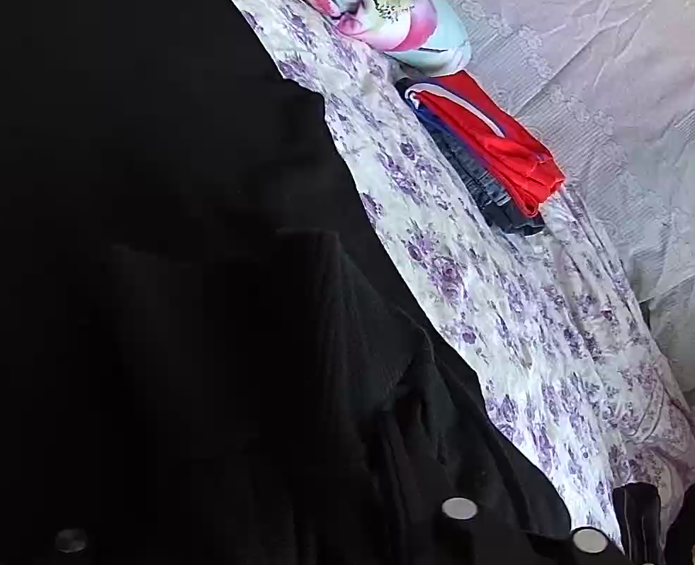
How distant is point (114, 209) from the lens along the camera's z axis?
0.365ft

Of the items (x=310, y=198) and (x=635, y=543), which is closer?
(x=310, y=198)

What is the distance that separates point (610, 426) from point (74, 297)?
727 mm

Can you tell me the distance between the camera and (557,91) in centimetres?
70.8

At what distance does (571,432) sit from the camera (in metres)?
0.396

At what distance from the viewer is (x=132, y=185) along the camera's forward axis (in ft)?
0.396

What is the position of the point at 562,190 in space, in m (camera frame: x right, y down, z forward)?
(0.381, -0.168, 0.696)

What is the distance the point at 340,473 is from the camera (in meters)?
0.088

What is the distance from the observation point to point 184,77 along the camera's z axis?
6.70 inches

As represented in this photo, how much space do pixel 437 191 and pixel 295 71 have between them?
0.596 feet

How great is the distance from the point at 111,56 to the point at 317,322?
13.6cm

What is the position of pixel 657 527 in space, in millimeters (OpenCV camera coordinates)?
(437, 325, 417)

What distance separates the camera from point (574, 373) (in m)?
0.534

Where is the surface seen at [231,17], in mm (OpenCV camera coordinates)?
(-63, -152, 208)

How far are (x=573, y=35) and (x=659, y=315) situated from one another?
56.6 cm

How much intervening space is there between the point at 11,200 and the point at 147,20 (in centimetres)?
12.9

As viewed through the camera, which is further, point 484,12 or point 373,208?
point 484,12

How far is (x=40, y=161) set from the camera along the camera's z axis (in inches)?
3.77

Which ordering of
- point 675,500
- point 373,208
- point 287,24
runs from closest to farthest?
point 373,208
point 287,24
point 675,500

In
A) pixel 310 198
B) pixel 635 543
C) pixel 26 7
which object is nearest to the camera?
pixel 26 7

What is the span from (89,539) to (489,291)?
35.7 cm

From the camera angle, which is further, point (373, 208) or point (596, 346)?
point (596, 346)

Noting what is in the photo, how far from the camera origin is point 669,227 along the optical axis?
645 millimetres
